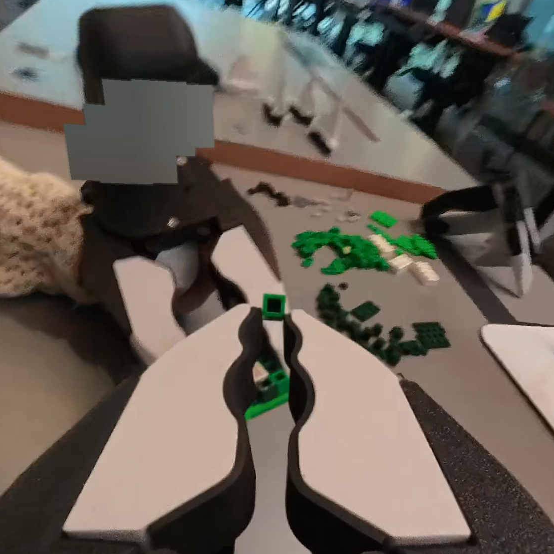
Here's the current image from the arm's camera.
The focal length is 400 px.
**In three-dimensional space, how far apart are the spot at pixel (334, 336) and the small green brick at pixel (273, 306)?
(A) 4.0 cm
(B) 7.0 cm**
A

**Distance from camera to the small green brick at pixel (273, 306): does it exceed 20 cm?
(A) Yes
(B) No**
B

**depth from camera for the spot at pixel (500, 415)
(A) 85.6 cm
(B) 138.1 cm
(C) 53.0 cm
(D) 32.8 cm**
D

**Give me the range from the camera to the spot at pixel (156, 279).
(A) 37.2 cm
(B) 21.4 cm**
B

